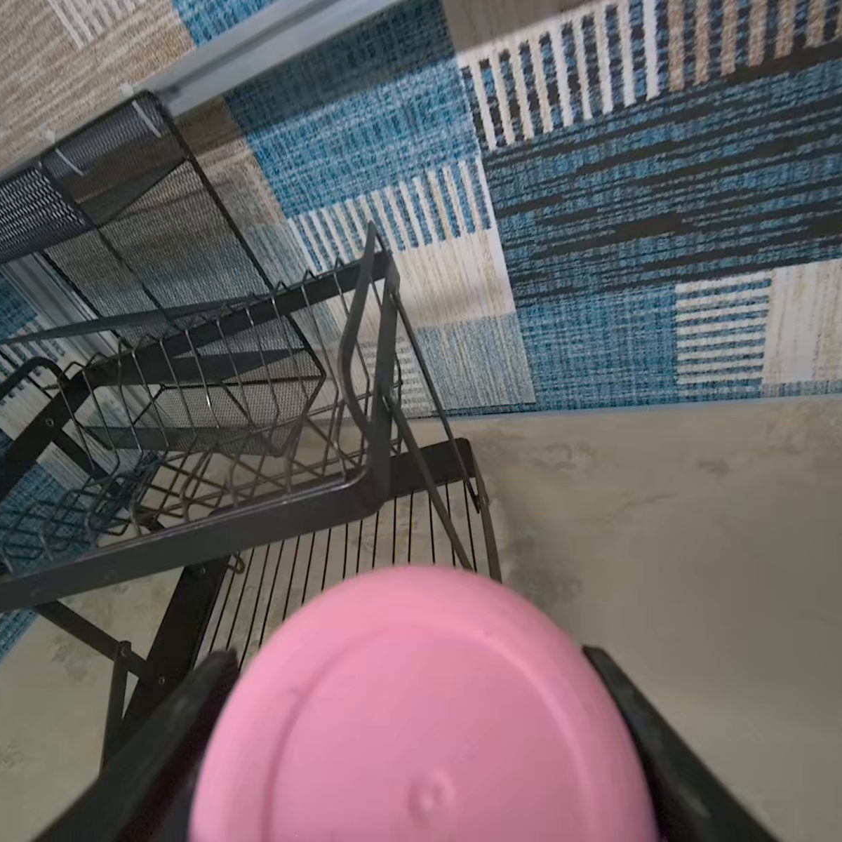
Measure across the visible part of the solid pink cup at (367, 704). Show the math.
True span ≈ 5.4 cm
Opposite edges: (226, 704), (614, 704)
Span in the image = 614 − 226 = 388 px
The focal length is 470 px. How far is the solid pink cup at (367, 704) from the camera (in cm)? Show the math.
Depth = focal length × true span / span in the image = 470 × 5.4 / 388 = 6.5 cm
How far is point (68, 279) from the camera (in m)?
0.612
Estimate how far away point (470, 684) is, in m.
0.064
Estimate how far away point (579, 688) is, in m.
0.066
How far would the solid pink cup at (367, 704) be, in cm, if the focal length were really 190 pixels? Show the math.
Depth = focal length × true span / span in the image = 190 × 5.4 / 388 = 2.6 cm
